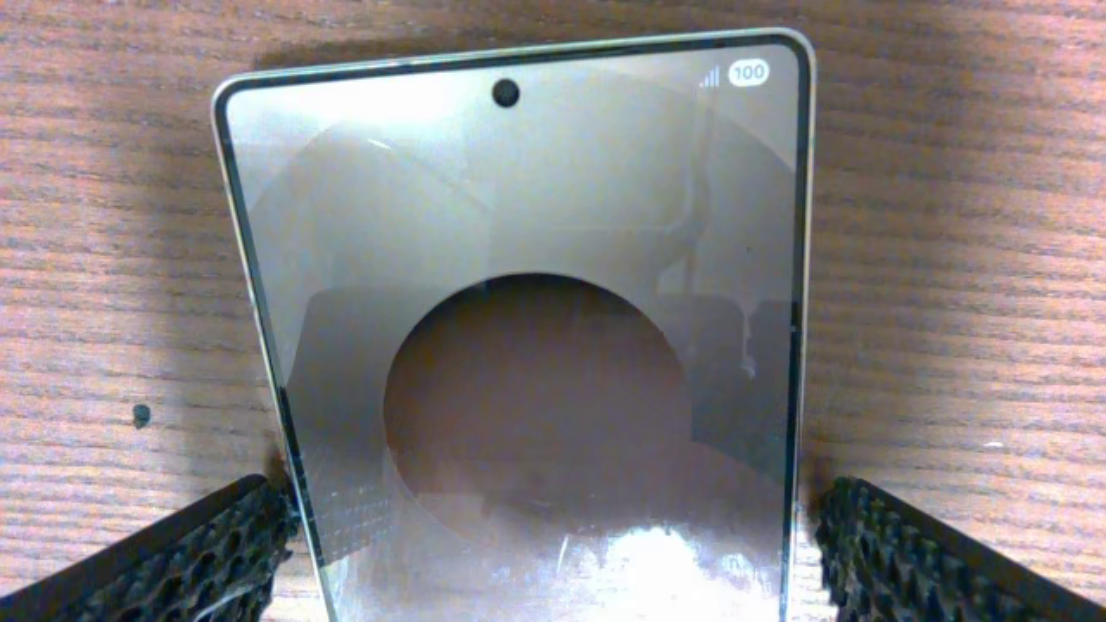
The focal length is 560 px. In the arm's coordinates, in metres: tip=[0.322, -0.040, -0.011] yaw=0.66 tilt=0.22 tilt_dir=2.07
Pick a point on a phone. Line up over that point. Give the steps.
Phone: at (521, 213)
Going straight down, the gripper lands at: (551, 510)
Gap right in the image ≈ -0.005 m
Gap up in the image ≈ 0.049 m
Image right, in the arm's axes = (cos(yaw), sin(yaw)) = (cos(0.66), sin(0.66)) = (0.790, 0.613)
Image up, in the arm's axes = (-sin(yaw), cos(yaw)) = (-0.613, 0.790)
Move = gap right × image right + gap up × image up = -0.005 × (0.790, 0.613) + 0.049 × (-0.613, 0.790) = (-0.034, 0.036) m
New position = tip + move = (0.322, -0.040) + (-0.034, 0.036) = (0.288, -0.004) m
Distance to move = √((-0.034)² + 0.036²) = 0.050 m
Lined up already (within 0.02 m)? 0.050 ≥ 0.02, so no
